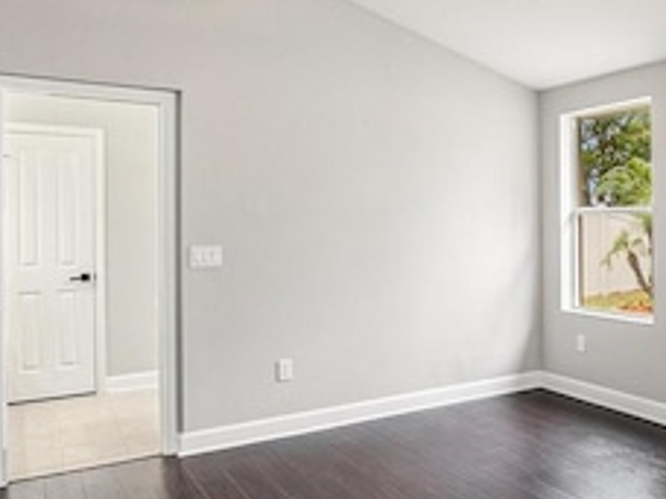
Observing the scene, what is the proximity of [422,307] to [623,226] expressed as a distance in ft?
5.06

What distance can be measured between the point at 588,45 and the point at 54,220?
413 centimetres

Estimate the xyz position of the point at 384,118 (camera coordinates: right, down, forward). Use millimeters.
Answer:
(399, -891, 4750)

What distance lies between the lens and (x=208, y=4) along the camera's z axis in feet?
14.1

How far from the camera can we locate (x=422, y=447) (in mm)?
4096

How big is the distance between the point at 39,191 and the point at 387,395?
3048mm

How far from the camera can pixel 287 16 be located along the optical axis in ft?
14.7

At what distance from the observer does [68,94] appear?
4093 millimetres

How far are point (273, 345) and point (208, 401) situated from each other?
48cm

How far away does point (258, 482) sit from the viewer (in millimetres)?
3779

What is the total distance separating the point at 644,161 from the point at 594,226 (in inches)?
26.7

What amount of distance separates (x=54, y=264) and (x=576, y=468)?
165 inches

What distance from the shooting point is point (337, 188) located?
15.2 ft

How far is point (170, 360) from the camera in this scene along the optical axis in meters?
4.32

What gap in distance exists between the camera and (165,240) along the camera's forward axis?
4.31 meters

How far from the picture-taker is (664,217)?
4.24 metres

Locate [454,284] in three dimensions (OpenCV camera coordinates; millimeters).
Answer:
(922, 245, 5006)

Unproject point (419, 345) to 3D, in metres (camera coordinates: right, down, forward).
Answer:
(0.66, 0.66, 4.91)
